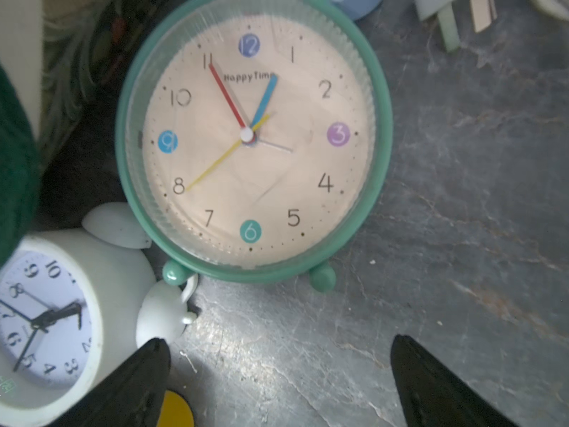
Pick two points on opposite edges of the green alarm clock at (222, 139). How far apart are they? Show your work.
Actual span ≈ 12.4 cm
Opposite edges: (115, 134), (390, 149)
Apparent span = sqrt((390 - 115)^2 + (149 - 134)^2) = 275 px
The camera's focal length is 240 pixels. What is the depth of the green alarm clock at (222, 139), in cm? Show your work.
Distance = focal length * actual span / apparent span = 240 * 12.4 / 275 = 10.8 cm
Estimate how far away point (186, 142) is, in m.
0.115
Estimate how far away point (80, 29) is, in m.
0.097
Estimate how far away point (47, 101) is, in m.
0.092
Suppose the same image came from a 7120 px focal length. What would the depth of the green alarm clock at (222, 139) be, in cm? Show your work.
Distance = focal length * actual span / apparent span = 7120 * 12.4 / 275 = 321.0 cm
